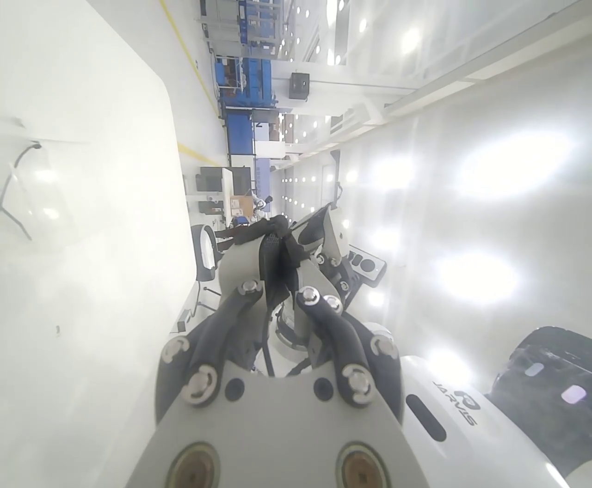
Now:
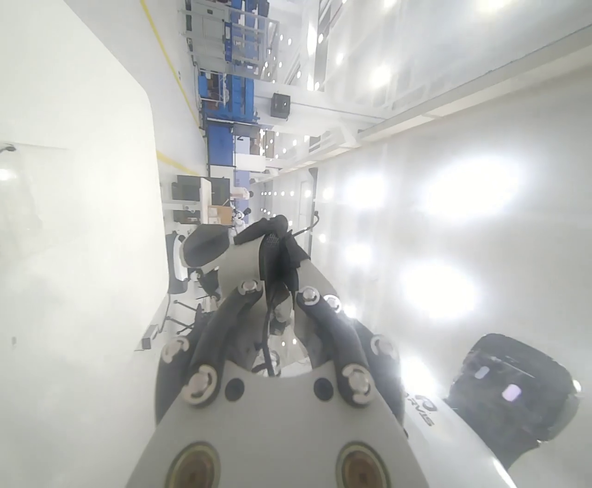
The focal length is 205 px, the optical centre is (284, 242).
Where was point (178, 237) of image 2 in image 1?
[204, 228]
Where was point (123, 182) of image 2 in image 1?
[146, 174]
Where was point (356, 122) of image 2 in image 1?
[383, 96]
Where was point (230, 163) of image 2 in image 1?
[250, 152]
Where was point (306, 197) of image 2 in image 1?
[329, 182]
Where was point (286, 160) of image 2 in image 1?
[306, 143]
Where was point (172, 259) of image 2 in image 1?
[199, 249]
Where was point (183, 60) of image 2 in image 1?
[199, 48]
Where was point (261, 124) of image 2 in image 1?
[279, 107]
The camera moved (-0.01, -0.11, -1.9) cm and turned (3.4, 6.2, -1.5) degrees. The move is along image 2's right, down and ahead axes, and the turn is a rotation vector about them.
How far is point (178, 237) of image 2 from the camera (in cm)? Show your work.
Match in image 1: (204, 228)
Lens distortion: small
Corrected for the turn = (204, 228) rotated by (-3.4, -6.2, 1.5) degrees = (178, 237)
Disparity in x = 178 - 178 = 0 px, too small to triangulate
Estimated depth ≈ 245.0 cm
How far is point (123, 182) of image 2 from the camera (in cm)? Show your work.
Match in image 1: (146, 174)
Lens distortion: small
Corrected for the turn = (146, 174) rotated by (-3.4, -6.2, 1.5) degrees = (116, 178)
Disparity in x = 116 - 123 = -7 px, too small to triangulate
Estimated depth ≈ 43.8 cm
